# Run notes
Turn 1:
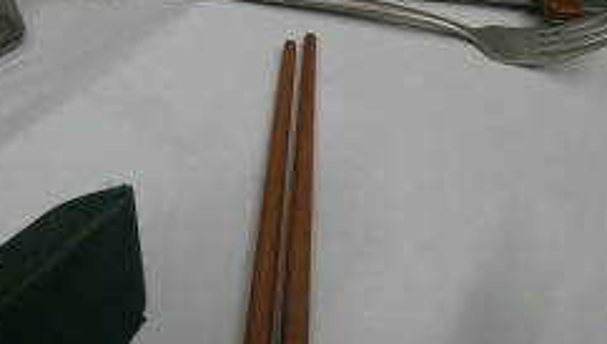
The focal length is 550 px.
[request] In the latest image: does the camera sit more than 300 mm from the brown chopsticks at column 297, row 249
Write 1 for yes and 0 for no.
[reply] 0
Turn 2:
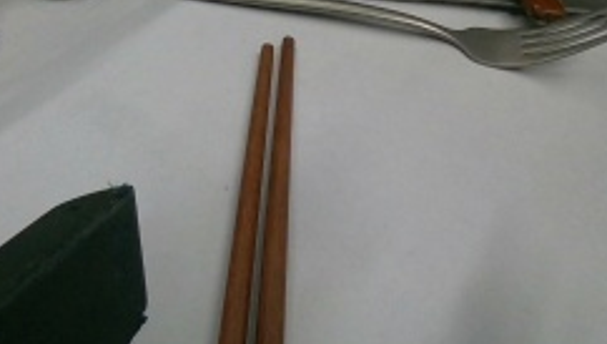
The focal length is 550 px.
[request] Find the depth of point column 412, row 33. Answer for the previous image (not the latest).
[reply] 213 mm
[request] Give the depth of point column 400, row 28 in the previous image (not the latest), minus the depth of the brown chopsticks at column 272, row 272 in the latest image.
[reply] 74 mm
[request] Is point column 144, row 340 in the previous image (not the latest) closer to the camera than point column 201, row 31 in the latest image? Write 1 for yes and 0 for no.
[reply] 1
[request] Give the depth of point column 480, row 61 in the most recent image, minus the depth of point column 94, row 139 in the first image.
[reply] 32 mm
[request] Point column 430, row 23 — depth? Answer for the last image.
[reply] 208 mm
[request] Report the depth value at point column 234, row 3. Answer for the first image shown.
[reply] 216 mm
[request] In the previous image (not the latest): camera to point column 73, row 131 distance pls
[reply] 171 mm
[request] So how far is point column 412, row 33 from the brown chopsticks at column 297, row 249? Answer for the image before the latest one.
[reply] 110 mm
